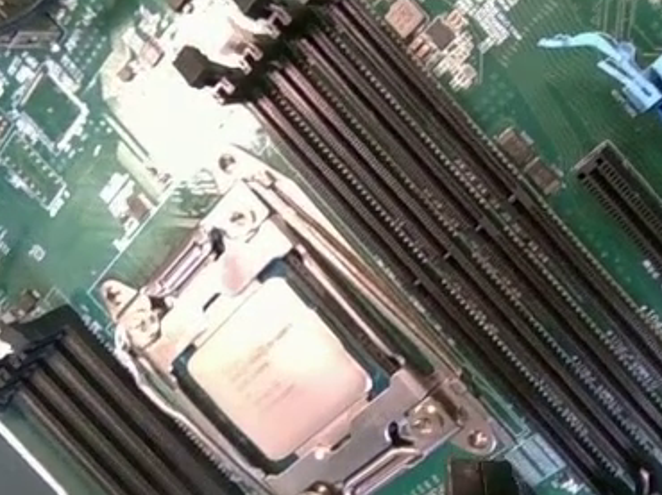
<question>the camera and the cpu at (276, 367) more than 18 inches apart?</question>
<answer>no</answer>
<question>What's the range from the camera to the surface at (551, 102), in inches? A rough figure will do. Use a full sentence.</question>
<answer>The camera is separated from the surface at (551, 102) by 6 inches.</answer>
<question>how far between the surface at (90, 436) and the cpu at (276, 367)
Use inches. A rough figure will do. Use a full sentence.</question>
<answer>As the crow flies, the surface at (90, 436) to the cpu at (276, 367) is 3 inches.</answer>
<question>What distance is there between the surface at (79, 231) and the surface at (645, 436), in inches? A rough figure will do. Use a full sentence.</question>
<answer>A string stretched from the surface at (79, 231) to the surface at (645, 436) would measure 6 inches.</answer>
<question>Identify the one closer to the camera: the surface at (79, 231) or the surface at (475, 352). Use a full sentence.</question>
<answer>Of the surface at (79, 231) and the surface at (475, 352), the lower depth value goes to the surface at (475, 352).</answer>
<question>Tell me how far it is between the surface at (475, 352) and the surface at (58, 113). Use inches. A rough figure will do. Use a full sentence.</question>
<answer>From the surface at (475, 352) to the surface at (58, 113) it is 5 inches.</answer>
